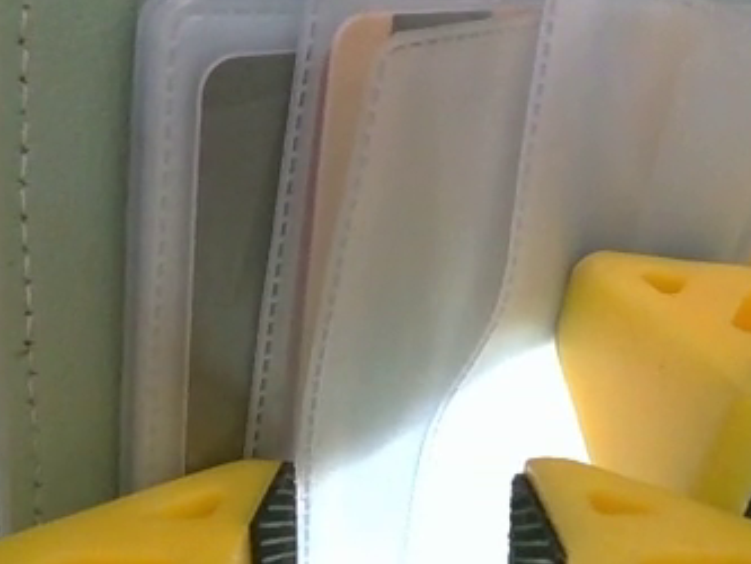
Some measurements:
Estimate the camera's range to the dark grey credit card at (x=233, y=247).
85 mm.
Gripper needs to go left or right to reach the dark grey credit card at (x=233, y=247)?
Left.
